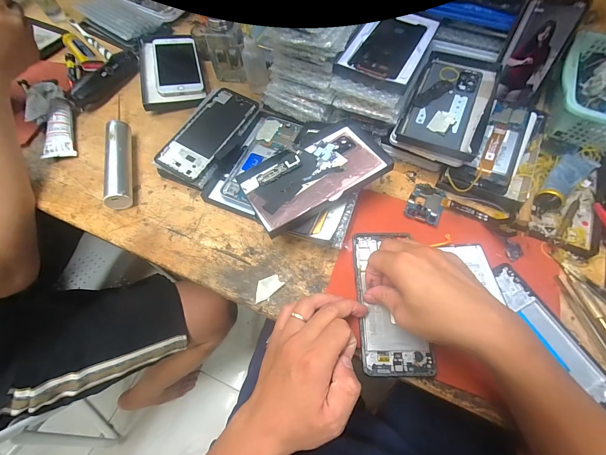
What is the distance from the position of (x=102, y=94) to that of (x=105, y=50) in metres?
0.122

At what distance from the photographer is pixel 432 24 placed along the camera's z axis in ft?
1.318

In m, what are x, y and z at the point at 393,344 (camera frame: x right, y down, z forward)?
(0.097, 0.125, 0.309)

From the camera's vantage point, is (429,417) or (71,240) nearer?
(429,417)

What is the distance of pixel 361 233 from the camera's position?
0.366 metres

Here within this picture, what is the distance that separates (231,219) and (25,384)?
44.3 centimetres

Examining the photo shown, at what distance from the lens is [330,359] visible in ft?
0.843

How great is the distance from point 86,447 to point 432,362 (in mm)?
1041

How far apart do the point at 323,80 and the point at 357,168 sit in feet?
0.424

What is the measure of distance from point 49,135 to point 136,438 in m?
0.866

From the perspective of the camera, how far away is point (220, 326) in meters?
0.623

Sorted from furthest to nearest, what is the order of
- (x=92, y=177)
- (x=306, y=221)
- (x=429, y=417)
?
(x=429, y=417) → (x=92, y=177) → (x=306, y=221)

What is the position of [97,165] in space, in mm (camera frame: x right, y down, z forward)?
(-306, -92, 428)

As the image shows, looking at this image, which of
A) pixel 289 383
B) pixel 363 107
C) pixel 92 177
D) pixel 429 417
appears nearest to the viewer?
pixel 289 383

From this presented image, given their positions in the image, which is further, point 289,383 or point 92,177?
point 92,177

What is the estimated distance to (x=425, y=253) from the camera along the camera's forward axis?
275mm

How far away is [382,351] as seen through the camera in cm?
30.6

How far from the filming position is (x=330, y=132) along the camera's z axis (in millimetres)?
395

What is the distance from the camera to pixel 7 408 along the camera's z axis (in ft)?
1.454

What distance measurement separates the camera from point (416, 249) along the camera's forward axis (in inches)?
11.00

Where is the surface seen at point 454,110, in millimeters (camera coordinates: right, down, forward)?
(201, -156, 382)

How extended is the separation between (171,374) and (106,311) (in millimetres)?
246
